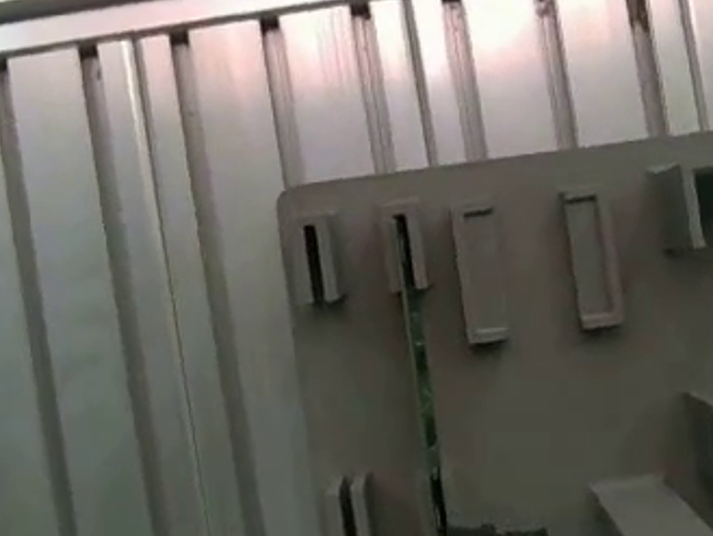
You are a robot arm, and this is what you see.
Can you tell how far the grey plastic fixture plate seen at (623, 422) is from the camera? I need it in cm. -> About 35.5cm from the camera.
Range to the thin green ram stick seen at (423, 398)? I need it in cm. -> I'd estimate 35.8cm.
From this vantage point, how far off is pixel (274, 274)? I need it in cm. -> Approximately 37.5cm.
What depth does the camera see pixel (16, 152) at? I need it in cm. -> About 39.0cm.
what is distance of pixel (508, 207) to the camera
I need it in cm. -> It's roughly 35.7cm from the lens.
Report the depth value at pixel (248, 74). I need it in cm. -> About 37.6cm from the camera.
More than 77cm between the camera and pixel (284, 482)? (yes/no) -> no
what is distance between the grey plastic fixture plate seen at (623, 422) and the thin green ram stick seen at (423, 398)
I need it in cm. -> 8.5cm
